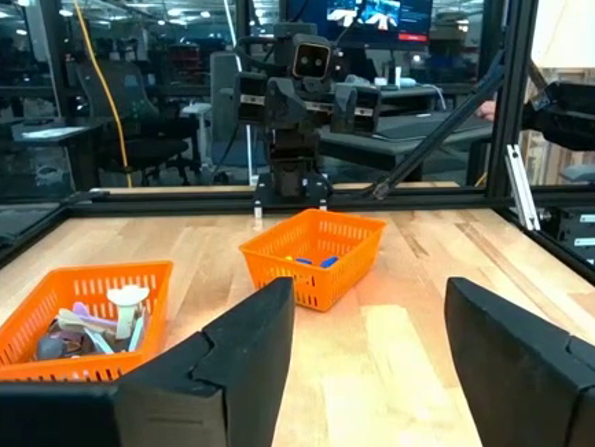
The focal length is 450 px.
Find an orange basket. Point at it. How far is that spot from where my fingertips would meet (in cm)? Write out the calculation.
Where the fingertips would meet: at (368, 297), depth ≈ 11.0 cm
Orange basket: at (318, 235), depth ≈ 59.9 cm
Forward = object depth − fingertip depth = 59.9 − 11.0 = 48.9 cm
Right of the fingertips ≈ -2.2 cm
Down from the fingertips ≈ 0.3 cm
Straight-line distance = √(forward² + right² + down²) = √(48.9² + (-2.2)² + 0.3²) = 49.0 cm
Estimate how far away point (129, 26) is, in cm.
302.0
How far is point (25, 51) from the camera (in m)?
2.93
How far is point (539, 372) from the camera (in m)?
0.07
